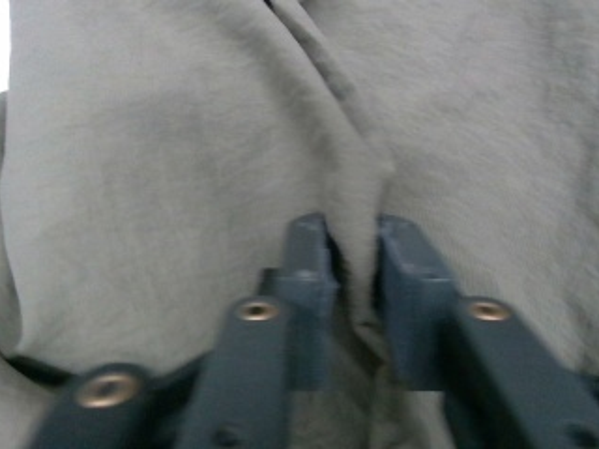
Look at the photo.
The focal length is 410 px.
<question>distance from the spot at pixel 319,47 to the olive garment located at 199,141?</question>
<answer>5.8 cm</answer>
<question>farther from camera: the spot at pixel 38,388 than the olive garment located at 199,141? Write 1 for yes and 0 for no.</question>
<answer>0</answer>
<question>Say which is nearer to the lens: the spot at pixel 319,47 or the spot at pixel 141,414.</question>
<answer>the spot at pixel 141,414</answer>
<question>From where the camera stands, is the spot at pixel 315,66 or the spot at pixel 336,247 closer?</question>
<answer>the spot at pixel 336,247</answer>
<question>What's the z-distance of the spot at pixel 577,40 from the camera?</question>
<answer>14.8 cm</answer>
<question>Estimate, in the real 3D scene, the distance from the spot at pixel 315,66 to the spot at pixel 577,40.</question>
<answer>10.0 cm</answer>
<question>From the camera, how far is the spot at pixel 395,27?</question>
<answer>16.2 cm</answer>
